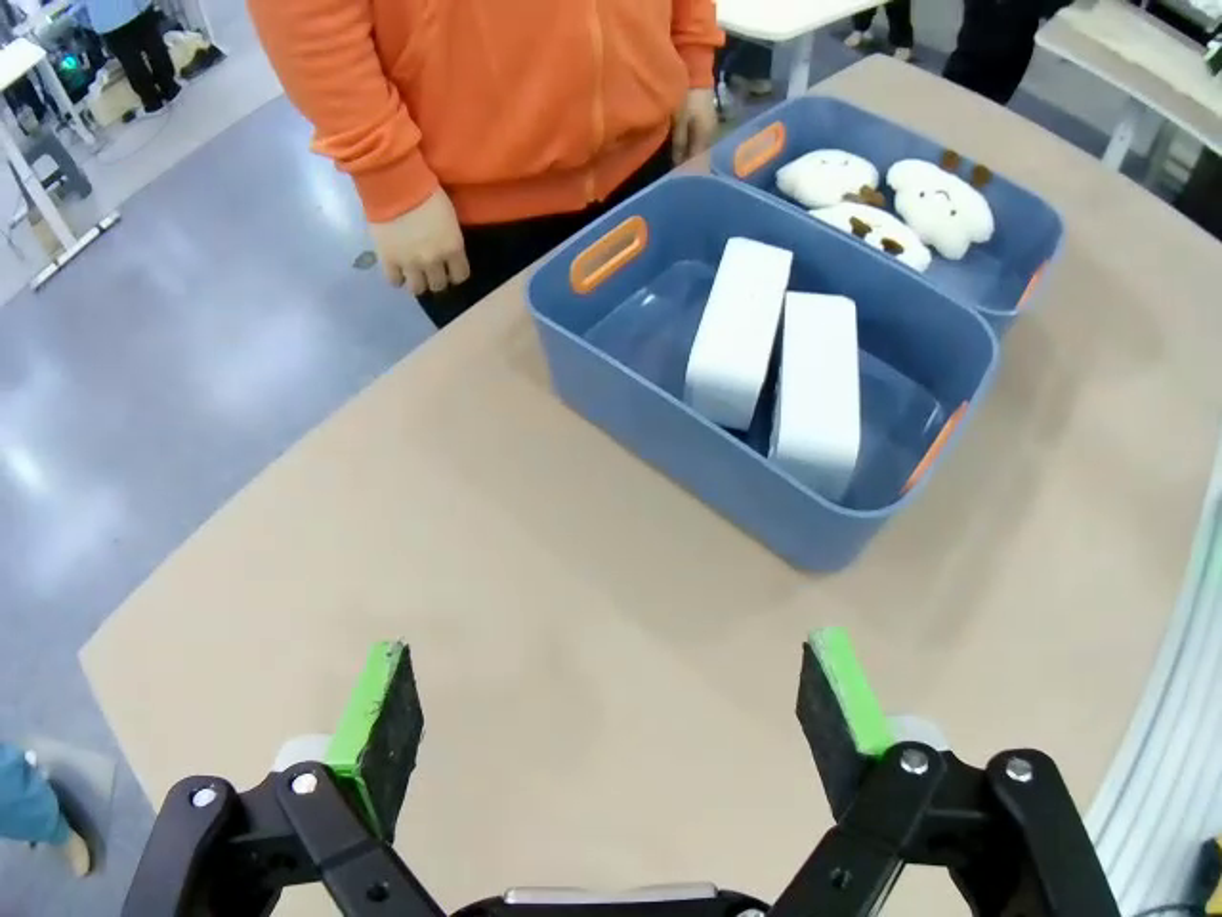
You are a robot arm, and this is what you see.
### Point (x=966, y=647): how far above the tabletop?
Approximately 0.0 centimetres.

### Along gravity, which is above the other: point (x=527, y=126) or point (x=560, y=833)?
Point (x=527, y=126).

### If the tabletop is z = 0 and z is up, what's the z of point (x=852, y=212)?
Approximately 5.1 centimetres.

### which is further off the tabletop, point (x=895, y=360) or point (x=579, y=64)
Point (x=579, y=64).

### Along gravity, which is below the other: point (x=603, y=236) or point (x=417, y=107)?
Point (x=603, y=236).

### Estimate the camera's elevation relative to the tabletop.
Approximately 40.2 centimetres.

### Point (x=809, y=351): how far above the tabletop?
Approximately 8.4 centimetres.

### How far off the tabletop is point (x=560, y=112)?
Approximately 9.6 centimetres.

